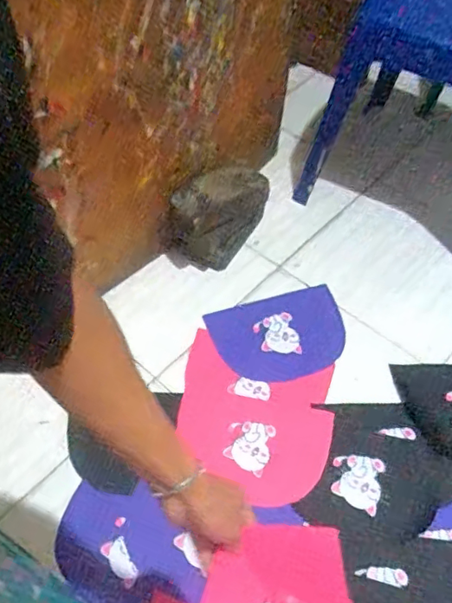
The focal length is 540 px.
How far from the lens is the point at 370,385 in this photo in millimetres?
1143

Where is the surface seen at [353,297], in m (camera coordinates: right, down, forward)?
(0.311, -0.007, 1.380)

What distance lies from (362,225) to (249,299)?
0.36m

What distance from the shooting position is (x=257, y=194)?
3.865 feet

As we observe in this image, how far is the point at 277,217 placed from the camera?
142.7 cm

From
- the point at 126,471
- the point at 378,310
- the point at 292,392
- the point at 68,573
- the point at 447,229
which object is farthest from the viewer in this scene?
the point at 447,229

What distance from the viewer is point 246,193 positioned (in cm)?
117.4

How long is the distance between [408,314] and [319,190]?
15.18 inches

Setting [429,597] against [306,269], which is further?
[306,269]

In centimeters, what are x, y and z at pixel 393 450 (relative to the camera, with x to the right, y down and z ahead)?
(31.0, 27.9, 103.1)

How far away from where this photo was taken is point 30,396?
102.2 centimetres

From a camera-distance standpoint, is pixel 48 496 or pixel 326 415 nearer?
pixel 48 496

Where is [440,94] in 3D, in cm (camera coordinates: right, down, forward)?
(60.1, -58.4, 163.9)

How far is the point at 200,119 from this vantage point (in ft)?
3.50

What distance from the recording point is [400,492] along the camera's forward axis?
988 mm

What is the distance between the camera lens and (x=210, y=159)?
1.13 m

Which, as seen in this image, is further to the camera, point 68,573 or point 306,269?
point 306,269

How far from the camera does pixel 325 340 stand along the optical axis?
1169 millimetres

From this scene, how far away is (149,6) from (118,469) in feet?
2.50

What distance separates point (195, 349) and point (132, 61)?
1.825ft

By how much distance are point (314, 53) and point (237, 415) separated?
1.17 m

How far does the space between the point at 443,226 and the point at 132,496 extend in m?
1.11

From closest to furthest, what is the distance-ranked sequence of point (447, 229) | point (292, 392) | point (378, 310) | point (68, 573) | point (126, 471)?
point (68, 573) → point (126, 471) → point (292, 392) → point (378, 310) → point (447, 229)
